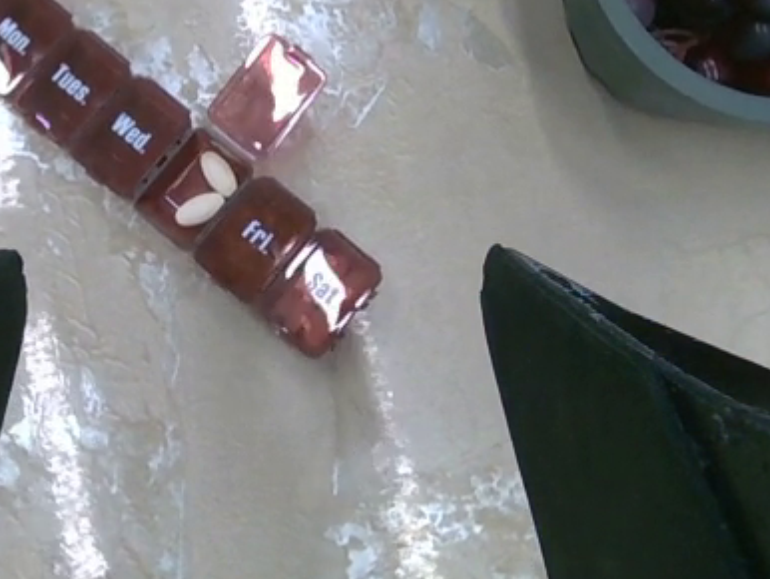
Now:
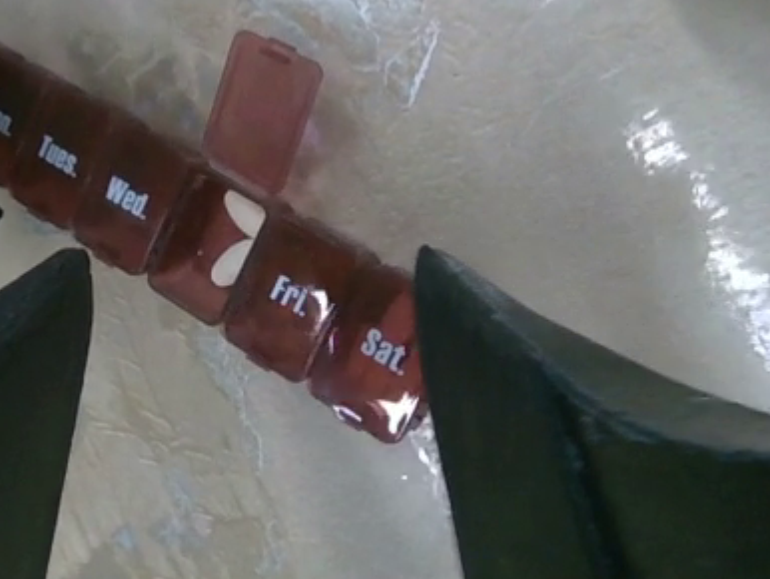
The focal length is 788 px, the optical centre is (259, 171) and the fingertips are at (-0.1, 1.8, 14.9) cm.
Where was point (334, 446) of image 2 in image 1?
[242, 367]
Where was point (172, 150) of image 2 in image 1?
[179, 106]
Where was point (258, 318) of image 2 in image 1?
[226, 249]
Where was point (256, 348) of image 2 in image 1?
[219, 271]
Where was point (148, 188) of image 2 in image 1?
[153, 130]
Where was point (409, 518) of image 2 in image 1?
[296, 428]
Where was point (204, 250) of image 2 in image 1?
[173, 194]
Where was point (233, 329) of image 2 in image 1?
[202, 254]
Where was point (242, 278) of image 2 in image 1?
[217, 218]
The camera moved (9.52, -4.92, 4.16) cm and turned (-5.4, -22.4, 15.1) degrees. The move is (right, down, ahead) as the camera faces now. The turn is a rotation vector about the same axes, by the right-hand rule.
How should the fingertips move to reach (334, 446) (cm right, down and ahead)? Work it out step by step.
Match in image 1: (242, 367)
Lens distortion: small
With the camera's turn undone = (242, 367) rotated by (5.4, 22.4, -15.1) degrees = (605, 257)
Parallax in x = 605 - 334 = 271 px
Pixels from centre = 605 - 259 = 346 px
Depth = (focal length · move right - pixels from centre · move ahead) / parallax = (788 · 9.52 - 346 · 4.16) / 271 = (7501.76 - 1439.36) / 271 = 6062.4 / 271 = 22.4 cm
Right of the camera = (x - centre x) · depth / focal length = (334 - 259) · 22.4 / 788 = 2.1 cm
Down from the camera = (y - centre y) · depth / focal length = (446 - 171) · 22.4 / 788 = 7.8 cm
From the fingertips = (right, down, depth) - fingertips = (2.1, 7.8, 22.4) - (-0.1, 1.8, 14.9) = (2.2, 6.0, 7.5) cm
Would closing now pinch that exact spot? no
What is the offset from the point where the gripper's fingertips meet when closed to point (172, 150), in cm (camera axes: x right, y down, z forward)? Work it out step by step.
Match in image 1: (179, 106)
Lens distortion: small
With the camera's turn undone = (179, 106) rotated by (5.4, 22.4, -15.1) degrees = (466, 9)
Parallax in x = 466 - 172 = 294 px
Pixels from centre = 466 - 259 = 207 px
Depth = (focal length · move right - pixels from centre · move ahead) / parallax = (788 · 9.52 - 207 · 4.16) / 294 = (7501.76 - 861.12) / 294 = 6640.64 / 294 = 22.6 cm
Right of the camera = (x - centre x) · depth / focal length = (172 - 259) · 22.6 / 788 = -2.5 cm
Down from the camera = (y - centre y) · depth / focal length = (150 - 171) · 22.6 / 788 = -0.6 cm
From the fingertips = (right, down, depth) - fingertips = (-2.5, -0.6, 22.6) - (-0.1, 1.8, 14.9) = (-2.4, -2.4, 7.7) cm
Would closing now pinch that exact spot? no
